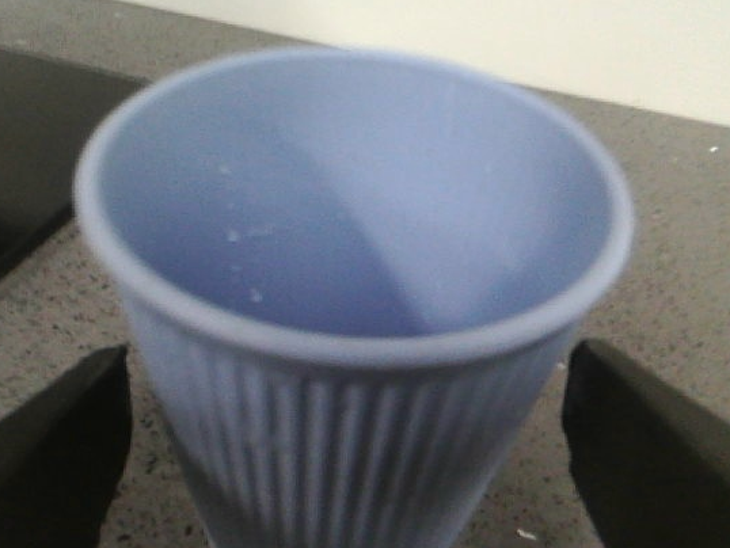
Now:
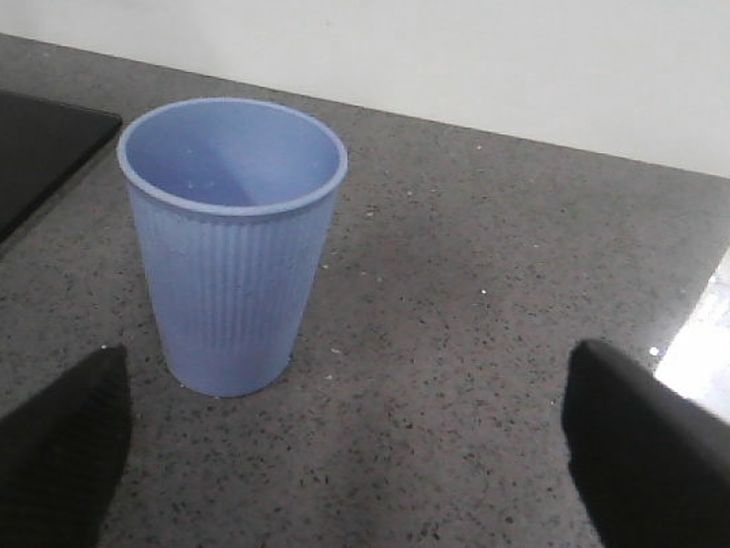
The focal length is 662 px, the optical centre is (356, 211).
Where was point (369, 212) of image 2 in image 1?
hidden
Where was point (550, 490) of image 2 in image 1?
out of view
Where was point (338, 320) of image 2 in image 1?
[525, 461]
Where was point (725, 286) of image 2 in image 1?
out of view
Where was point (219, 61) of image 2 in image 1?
[330, 30]
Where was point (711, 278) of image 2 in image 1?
out of view
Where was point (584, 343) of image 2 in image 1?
on the gripper
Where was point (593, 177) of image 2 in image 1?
out of view
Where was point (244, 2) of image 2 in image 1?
out of view
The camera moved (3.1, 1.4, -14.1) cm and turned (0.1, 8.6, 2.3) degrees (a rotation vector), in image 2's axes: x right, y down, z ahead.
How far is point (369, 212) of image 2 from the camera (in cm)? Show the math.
In image 1: hidden, so can't triangulate
Estimated depth ≈ 41.5 cm
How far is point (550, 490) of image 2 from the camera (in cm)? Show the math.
In image 1: out of view, so can't triangulate
Estimated depth ≈ 27.1 cm
